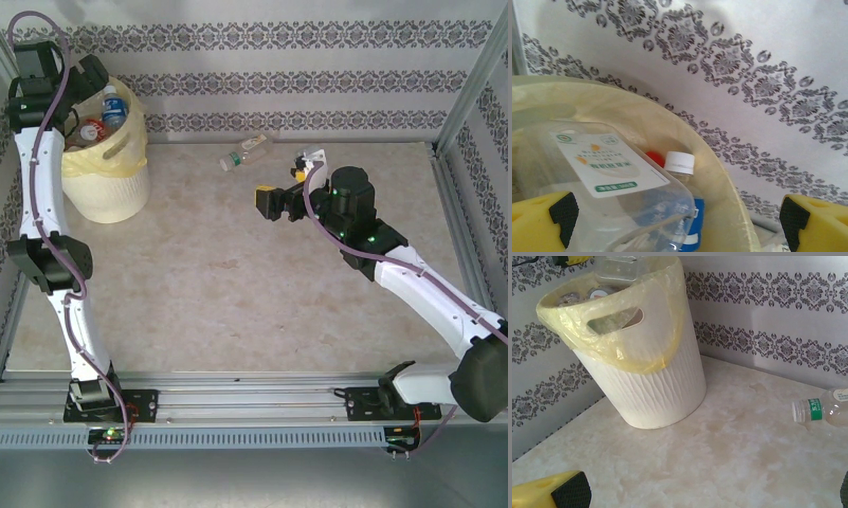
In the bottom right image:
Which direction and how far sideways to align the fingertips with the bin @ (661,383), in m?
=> Left 0.100m.
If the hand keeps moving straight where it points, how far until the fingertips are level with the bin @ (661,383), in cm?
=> Roughly 38.2cm.
